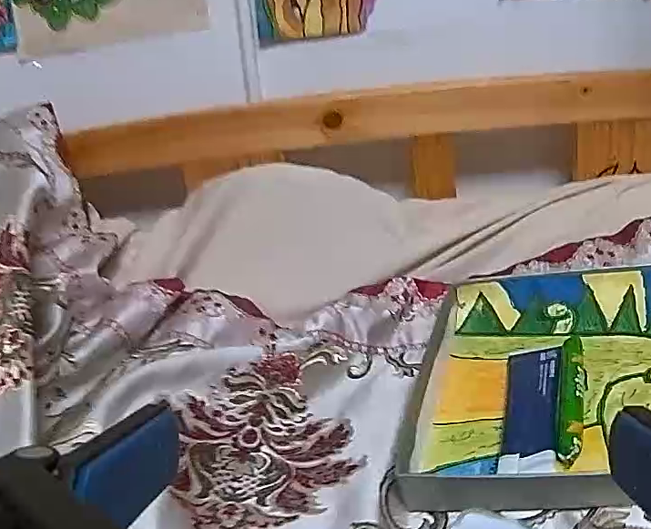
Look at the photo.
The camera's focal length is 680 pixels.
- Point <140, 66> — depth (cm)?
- Somewhere near 76.9 cm.
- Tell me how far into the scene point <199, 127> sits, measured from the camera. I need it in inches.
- 28.9 in.
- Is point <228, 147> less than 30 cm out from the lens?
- No
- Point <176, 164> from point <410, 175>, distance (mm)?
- Estimated: 264 mm.
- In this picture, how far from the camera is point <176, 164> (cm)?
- That's 74.9 cm.
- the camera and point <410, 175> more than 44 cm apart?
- Yes
